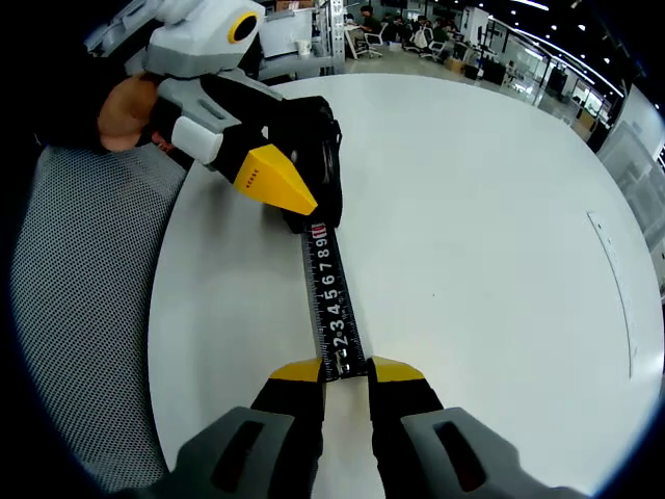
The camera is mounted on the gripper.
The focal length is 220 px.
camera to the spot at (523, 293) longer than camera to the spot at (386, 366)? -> yes
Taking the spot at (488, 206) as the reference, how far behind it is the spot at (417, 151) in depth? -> about 3.9 cm
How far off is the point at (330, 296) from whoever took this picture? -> about 12.3 cm
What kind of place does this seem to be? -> An open office or workshop
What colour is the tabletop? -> White
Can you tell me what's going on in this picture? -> A gripper with yellow-tipped fingers holds the end of a pulled-out tape measure on a white table, while another yellow-tipped gripper is at the tape's case.
